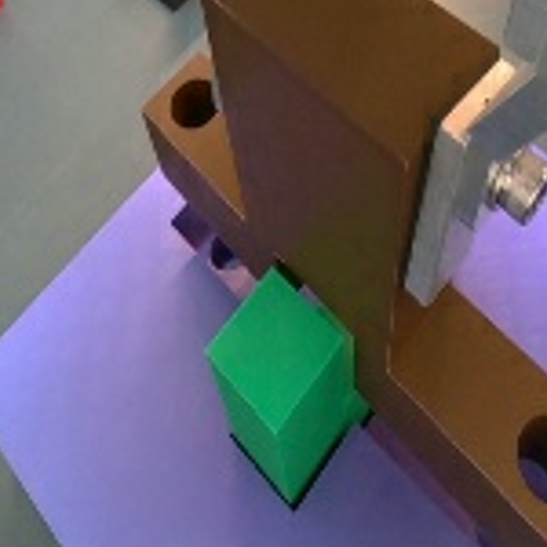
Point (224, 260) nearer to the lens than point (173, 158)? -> No
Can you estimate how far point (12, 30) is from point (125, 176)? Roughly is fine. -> Roughly 14 centimeters in a straight line.
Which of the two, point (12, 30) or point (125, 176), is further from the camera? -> Point (12, 30) lies farther out.
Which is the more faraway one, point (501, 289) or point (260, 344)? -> Looks like point (501, 289).
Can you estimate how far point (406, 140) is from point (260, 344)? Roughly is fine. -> I get 8 centimeters.
